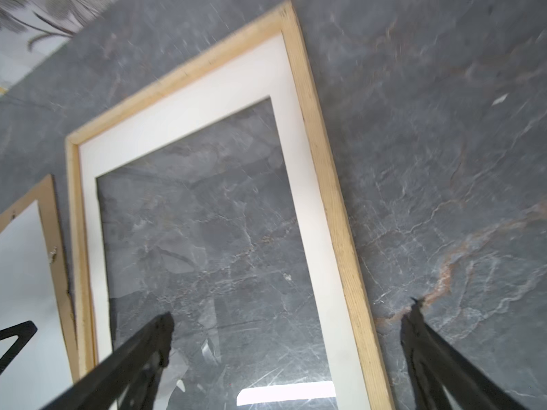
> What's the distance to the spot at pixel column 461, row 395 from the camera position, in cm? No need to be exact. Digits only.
6
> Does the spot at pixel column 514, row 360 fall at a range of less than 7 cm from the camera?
No
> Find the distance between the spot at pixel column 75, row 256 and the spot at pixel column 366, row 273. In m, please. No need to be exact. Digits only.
0.35
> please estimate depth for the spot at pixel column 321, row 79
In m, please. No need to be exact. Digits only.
0.20
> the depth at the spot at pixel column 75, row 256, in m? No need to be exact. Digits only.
0.31
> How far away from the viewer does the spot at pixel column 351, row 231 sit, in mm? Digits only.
188
